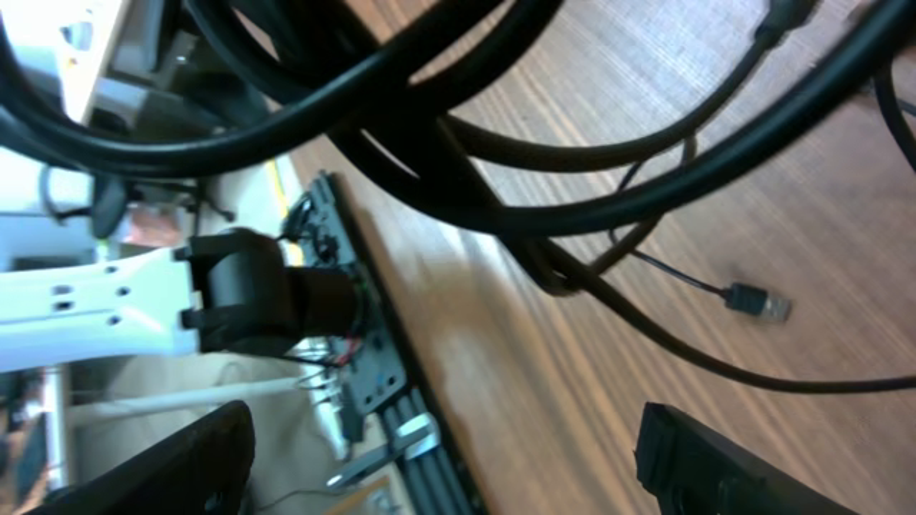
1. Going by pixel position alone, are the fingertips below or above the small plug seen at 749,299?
below
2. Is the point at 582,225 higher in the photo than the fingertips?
yes
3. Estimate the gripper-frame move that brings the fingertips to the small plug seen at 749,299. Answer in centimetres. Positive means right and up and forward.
+15.9, -5.3, +14.6
